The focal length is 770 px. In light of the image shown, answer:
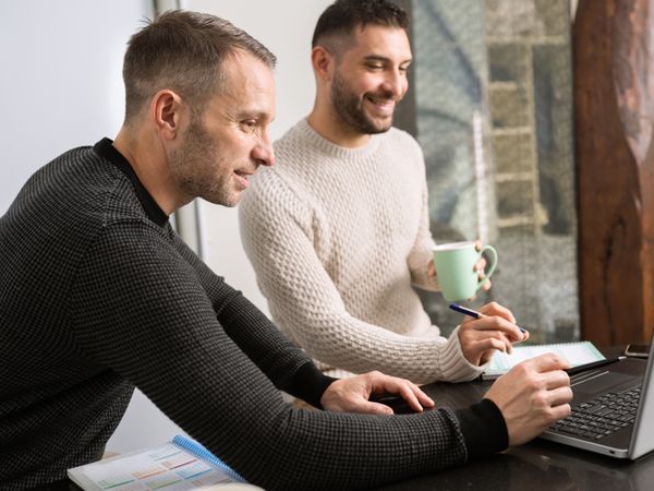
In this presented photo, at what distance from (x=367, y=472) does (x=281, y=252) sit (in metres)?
0.80

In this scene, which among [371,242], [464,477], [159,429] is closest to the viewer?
[464,477]

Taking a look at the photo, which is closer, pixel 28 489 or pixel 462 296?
pixel 28 489

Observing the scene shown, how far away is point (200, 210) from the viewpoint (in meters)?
2.51

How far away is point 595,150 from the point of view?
2.71 meters

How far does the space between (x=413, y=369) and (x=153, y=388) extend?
2.08 feet

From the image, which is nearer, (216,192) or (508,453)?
(508,453)

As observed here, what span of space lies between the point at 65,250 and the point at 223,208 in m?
1.61

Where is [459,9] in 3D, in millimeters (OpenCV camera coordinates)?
(496, -884, 2882)

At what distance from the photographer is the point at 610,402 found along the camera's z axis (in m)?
1.12

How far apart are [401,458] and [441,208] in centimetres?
212

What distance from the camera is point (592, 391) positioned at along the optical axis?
1188 mm

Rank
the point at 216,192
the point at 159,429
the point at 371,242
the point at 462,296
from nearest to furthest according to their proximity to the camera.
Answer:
the point at 216,192
the point at 462,296
the point at 371,242
the point at 159,429

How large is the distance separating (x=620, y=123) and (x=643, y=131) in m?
0.08

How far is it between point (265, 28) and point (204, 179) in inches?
64.8

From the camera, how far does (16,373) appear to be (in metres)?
1.10

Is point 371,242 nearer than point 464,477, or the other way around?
point 464,477

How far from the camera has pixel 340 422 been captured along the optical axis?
38.3 inches

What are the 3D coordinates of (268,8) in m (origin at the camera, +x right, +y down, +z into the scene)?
(-0.20, -0.83, 2.68)

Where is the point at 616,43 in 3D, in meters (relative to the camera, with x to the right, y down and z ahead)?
(0.97, -0.68, 2.59)

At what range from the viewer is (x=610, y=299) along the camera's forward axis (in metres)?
2.76

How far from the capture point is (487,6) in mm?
2844

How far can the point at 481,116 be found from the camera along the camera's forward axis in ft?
9.61
